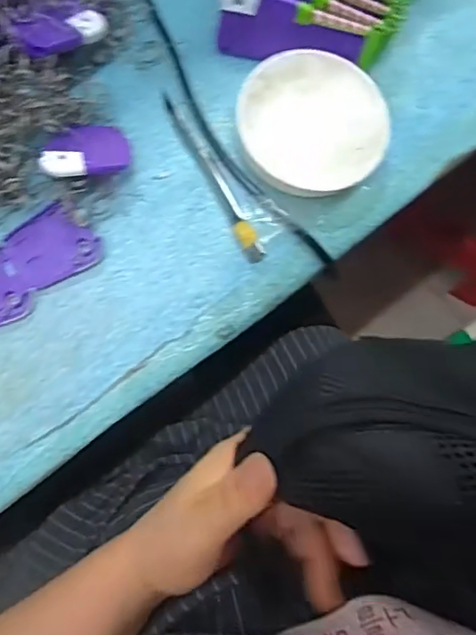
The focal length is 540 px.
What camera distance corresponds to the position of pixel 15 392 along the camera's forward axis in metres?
0.35

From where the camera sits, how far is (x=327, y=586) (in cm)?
31.2

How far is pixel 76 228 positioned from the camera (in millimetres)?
366

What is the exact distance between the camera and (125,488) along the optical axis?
0.48m

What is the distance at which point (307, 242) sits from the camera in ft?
1.29

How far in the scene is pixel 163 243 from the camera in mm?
380

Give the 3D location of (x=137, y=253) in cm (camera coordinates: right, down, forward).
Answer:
(-7.5, -4.8, 37.5)

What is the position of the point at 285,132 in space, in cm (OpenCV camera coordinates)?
(3.1, -13.8, 39.1)

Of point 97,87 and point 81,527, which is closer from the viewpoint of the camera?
point 97,87

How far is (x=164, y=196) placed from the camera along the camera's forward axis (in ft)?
1.25

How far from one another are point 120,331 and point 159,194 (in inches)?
4.08

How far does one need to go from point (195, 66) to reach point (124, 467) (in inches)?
13.94

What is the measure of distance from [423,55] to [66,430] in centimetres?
39.1

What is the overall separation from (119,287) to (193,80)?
0.17 m

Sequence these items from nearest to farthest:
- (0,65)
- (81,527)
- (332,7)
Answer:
1. (0,65)
2. (332,7)
3. (81,527)

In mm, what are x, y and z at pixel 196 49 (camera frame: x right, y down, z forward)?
(-34, -211, 396)

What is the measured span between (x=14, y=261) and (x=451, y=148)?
0.34 meters

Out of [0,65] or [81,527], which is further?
[81,527]

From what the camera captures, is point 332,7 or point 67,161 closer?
point 67,161

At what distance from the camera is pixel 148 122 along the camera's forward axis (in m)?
0.38

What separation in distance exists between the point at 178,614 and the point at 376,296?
35.97 inches

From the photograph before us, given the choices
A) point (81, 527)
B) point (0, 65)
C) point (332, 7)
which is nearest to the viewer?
point (0, 65)

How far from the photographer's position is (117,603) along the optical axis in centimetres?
31.1
